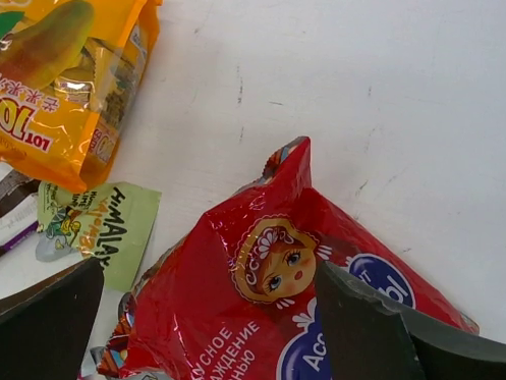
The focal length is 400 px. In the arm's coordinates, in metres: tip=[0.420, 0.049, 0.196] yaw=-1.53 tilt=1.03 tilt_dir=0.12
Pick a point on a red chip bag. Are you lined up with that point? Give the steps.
Red chip bag: pixel (244, 323)
Going straight down, the gripper lands at: (235, 275)
Error right in the image ≈ 0.007 m
Error up in the image ≈ -0.028 m
Image right, in the arm's axes = (cos(yaw), sin(yaw)) = (cos(-1.53), sin(-1.53)) = (0.041, -0.999)
Image up, in the arm's axes = (-sin(yaw), cos(yaw)) = (0.999, 0.041)
Move = error right × image right + error up × image up = 0.007 × (0.041, -0.999) + (-0.028) × (0.999, 0.041) = (-0.028, -0.008) m
Goal = tip + move = (0.420, 0.049) + (-0.028, -0.008) = (0.392, 0.041) m
Distance to move = √((-0.028)² + (-0.008)²) = 0.029 m
Lined up (within 0.02 m)? 0.029 ≥ 0.02, so no
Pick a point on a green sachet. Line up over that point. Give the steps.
Green sachet: pixel (107, 225)
Going straight down, the gripper lands at: (235, 275)
Error right in the image ≈ -0.108 m
Error up in the image ≈ 0.039 m
Image right, in the arm's axes = (cos(yaw), sin(yaw)) = (cos(-1.53), sin(-1.53)) = (0.041, -0.999)
Image up, in the arm's axes = (-sin(yaw), cos(yaw)) = (0.999, 0.041)
Move = error right × image right + error up × image up = -0.108 × (0.041, -0.999) + 0.039 × (0.999, 0.041) = (0.035, 0.109) m
Goal = tip + move = (0.420, 0.049) + (0.035, 0.109) = (0.455, 0.158) m
Distance to move = √(0.035² + 0.109²) = 0.114 m
Lined up already (within 0.02 m)? 0.114 ≥ 0.02, so no
